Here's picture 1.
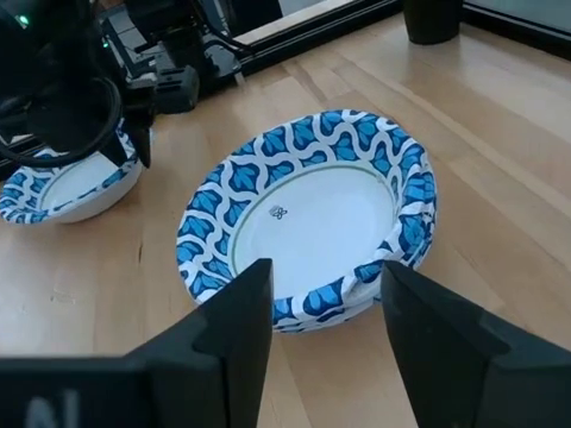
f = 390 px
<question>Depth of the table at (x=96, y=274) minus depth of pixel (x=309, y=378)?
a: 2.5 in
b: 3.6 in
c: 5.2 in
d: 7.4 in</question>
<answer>c</answer>
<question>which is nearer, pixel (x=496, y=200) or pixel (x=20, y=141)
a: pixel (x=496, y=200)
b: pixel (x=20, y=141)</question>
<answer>a</answer>
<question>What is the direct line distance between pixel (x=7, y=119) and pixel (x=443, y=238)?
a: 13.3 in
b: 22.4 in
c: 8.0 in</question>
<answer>a</answer>
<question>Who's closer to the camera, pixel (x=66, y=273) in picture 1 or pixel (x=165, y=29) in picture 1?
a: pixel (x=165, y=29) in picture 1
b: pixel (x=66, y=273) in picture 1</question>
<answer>b</answer>
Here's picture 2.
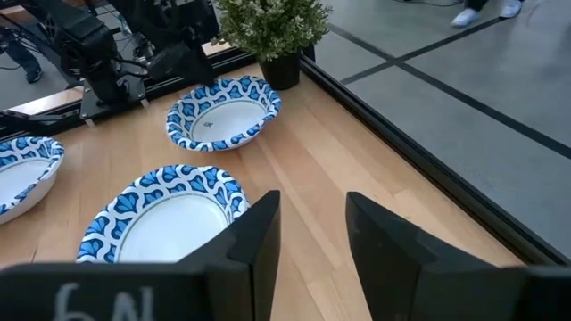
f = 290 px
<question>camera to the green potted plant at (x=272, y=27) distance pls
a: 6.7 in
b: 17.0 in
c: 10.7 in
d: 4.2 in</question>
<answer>b</answer>
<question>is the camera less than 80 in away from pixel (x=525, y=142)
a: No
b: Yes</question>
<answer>b</answer>
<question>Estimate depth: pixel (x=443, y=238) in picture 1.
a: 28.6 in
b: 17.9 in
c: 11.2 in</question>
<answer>c</answer>
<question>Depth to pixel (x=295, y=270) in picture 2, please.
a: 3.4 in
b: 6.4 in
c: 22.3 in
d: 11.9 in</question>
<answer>d</answer>
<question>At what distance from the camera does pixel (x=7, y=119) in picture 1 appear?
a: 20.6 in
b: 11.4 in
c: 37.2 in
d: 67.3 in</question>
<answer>b</answer>
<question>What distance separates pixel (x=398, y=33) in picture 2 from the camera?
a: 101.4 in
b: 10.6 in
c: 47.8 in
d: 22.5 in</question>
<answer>a</answer>
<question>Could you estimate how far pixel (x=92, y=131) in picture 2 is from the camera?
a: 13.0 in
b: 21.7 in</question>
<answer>b</answer>
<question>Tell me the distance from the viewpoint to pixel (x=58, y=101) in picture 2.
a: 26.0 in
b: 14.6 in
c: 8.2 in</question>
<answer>a</answer>
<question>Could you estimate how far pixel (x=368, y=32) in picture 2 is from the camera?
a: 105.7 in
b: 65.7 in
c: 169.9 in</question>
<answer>a</answer>
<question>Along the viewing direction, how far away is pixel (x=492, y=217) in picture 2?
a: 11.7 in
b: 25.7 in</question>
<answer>a</answer>
